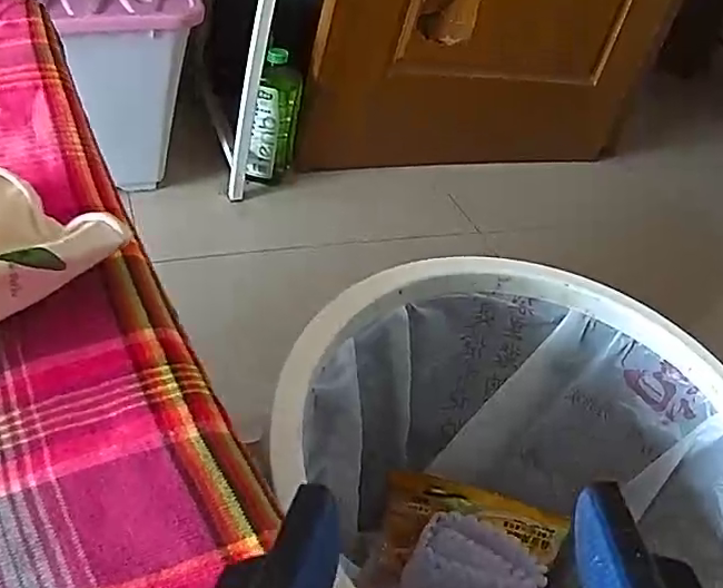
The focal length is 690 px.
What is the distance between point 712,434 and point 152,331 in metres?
0.265

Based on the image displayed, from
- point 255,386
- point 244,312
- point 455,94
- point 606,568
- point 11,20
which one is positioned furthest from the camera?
point 455,94

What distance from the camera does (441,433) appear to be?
37.0 cm

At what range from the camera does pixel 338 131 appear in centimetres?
117.0

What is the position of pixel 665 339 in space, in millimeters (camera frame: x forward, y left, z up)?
(321, -153, -22)

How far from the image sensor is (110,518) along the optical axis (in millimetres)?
151

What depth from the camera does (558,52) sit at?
4.065ft

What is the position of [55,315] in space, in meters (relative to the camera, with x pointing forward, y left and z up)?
(0.194, 0.094, -0.006)

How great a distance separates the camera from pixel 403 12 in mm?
1053

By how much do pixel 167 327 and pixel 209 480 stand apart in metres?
0.057

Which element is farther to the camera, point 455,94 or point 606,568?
point 455,94

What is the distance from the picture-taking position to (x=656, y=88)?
2.122 metres

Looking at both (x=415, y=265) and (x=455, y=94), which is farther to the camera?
(x=455, y=94)

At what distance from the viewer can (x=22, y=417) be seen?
0.167 metres

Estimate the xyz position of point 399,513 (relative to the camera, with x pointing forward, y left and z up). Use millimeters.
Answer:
(370, -20, -123)

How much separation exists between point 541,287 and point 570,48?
1.078m

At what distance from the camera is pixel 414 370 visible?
13.35 inches

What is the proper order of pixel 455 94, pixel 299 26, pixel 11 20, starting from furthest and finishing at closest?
pixel 455 94 → pixel 299 26 → pixel 11 20

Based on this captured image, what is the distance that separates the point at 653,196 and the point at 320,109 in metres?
0.839

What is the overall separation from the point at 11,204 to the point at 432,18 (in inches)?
39.57

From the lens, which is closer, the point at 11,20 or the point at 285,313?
the point at 11,20

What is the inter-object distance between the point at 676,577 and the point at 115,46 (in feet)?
3.091

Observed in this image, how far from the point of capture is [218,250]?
100.4 centimetres
